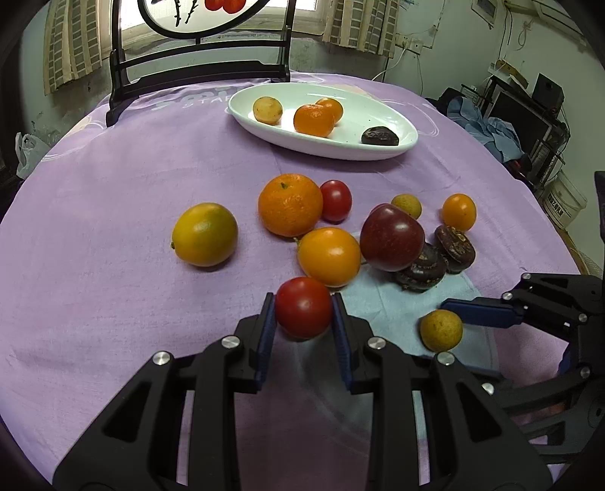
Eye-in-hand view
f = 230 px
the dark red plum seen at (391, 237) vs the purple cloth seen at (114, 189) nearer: The dark red plum
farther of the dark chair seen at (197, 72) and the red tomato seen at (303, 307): The dark chair
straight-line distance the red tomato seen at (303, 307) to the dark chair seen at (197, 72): 0.46 metres
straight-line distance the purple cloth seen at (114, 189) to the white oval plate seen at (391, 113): 0.39 metres
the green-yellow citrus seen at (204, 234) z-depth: 0.12 metres
